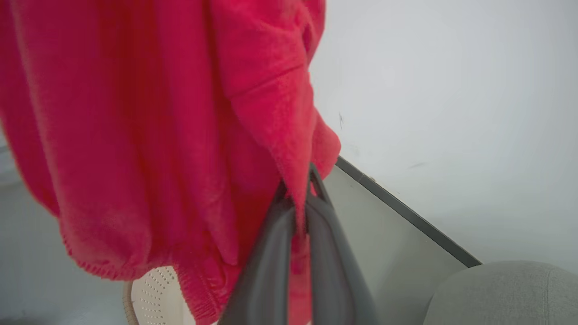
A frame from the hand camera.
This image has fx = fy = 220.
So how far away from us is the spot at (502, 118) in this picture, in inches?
17.3 in
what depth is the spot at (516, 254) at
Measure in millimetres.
496 mm
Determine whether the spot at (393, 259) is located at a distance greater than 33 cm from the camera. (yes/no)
yes
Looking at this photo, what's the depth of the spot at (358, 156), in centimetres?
74.3 cm
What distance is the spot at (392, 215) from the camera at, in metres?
0.737 m
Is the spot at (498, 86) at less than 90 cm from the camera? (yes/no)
yes
